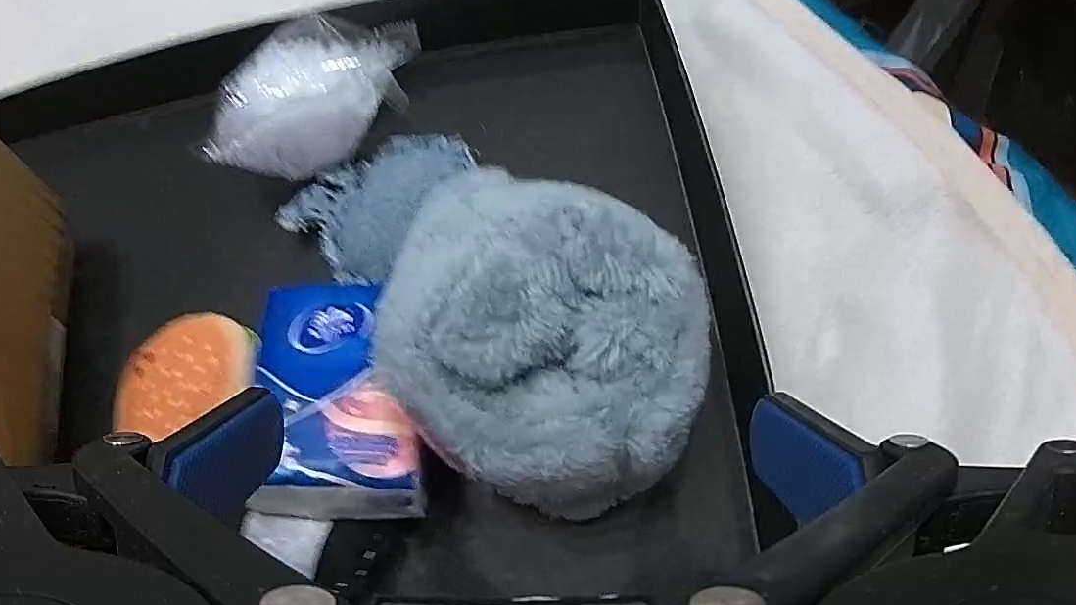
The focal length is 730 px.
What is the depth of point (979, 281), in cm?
19.8
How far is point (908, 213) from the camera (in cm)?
21.4
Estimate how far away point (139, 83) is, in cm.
27.8
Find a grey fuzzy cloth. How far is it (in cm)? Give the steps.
Pixel: (540, 317)
Edge pixels: (391, 274), (698, 406)
Size in pixels = √((698 - 391)² + (406 - 274)²) = 334 px
Real size ≈ 7.7 cm
Depth = focal length × real size / size in pixels = 730 × 7.7 / 334 = 16.8 cm
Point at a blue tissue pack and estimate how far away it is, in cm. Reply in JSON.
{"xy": [350, 445], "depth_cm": 17.0}
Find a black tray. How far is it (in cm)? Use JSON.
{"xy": [556, 74], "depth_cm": 27.0}
